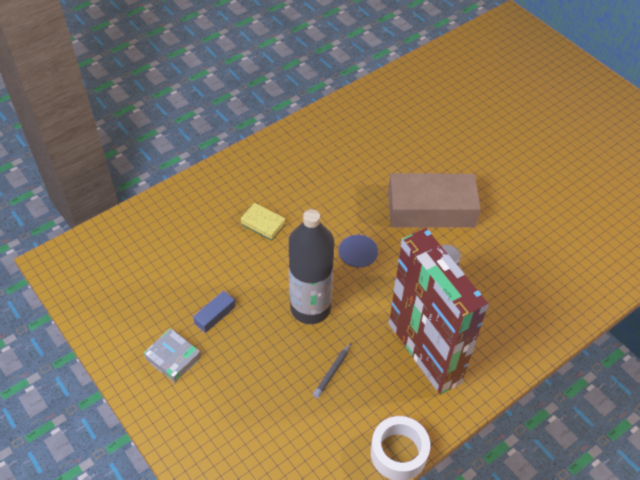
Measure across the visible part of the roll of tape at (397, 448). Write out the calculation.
True span ~ 10.7 cm
Edge pixels: (371, 448), (429, 448)
Span in the image = 429 - 371 = 58 px
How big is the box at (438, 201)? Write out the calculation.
True span ~ 20.0 cm
Edge pixels: (389, 201), (478, 201)
Span in the image = 478 - 389 = 89 px
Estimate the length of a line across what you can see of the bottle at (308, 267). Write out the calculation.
True span ~ 8.3 cm
Edge pixels: (289, 267), (332, 267)
Span in the image = 332 - 289 = 43 px
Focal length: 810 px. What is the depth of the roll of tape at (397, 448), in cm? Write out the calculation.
Depth = focal length * true span / span in the image = 810 * 10.7 / 58 = 149.4 cm
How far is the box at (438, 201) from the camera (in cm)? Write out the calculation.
Depth = focal length * true span / span in the image = 810 * 20.0 / 89 = 182.0 cm
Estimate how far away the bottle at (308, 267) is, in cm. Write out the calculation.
Depth = focal length * true span / span in the image = 810 * 8.3 / 43 = 156.3 cm
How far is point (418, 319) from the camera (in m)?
1.55
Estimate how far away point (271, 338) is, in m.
1.68
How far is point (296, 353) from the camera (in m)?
1.66
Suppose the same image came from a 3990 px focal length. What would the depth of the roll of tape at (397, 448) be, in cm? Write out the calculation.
Depth = focal length * true span / span in the image = 3990 * 10.7 / 58 = 736.1 cm
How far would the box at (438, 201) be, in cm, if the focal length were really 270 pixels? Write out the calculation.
Depth = focal length * true span / span in the image = 270 * 20.0 / 89 = 60.7 cm
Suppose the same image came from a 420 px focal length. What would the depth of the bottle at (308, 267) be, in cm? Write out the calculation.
Depth = focal length * true span / span in the image = 420 * 8.3 / 43 = 81.1 cm
